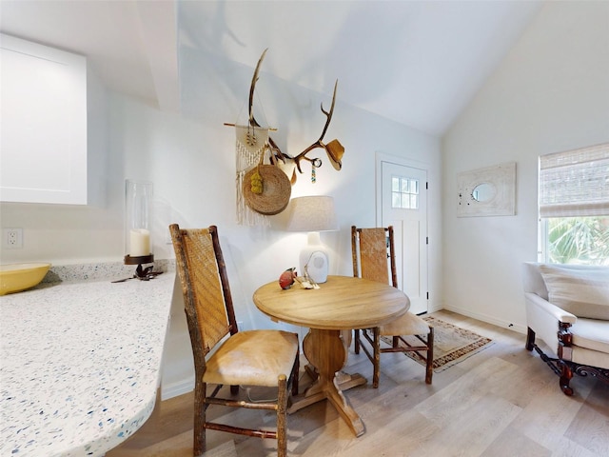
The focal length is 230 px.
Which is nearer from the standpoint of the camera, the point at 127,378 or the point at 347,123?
the point at 127,378

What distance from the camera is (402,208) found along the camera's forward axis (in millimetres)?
2824

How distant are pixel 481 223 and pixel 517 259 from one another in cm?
53

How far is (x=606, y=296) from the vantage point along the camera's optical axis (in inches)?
66.2

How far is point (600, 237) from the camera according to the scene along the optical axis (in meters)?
2.06

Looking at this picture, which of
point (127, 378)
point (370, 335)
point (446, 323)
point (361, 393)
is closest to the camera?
point (127, 378)

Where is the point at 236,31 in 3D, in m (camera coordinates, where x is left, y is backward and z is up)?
(0.51, -1.70, 1.46)

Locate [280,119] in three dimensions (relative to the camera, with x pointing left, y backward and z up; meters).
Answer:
(0.22, -2.05, 0.97)

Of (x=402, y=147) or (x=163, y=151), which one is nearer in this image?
(x=163, y=151)

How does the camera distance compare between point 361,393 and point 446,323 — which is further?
point 446,323

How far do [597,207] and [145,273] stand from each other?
143 inches

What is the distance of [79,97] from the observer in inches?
46.4

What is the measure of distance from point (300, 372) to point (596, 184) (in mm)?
3073

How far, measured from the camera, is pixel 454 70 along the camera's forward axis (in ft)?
8.09

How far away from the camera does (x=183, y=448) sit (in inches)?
48.1

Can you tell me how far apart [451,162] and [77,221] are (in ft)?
12.8

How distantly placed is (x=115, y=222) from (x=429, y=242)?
3329mm

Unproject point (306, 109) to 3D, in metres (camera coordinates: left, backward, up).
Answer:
(-0.02, -2.19, 1.14)

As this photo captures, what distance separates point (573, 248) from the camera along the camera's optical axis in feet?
7.24

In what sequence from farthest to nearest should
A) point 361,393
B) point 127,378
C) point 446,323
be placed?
point 446,323
point 361,393
point 127,378

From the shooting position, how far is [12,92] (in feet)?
3.45

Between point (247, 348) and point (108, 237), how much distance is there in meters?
1.15

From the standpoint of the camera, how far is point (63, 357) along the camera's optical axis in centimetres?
55
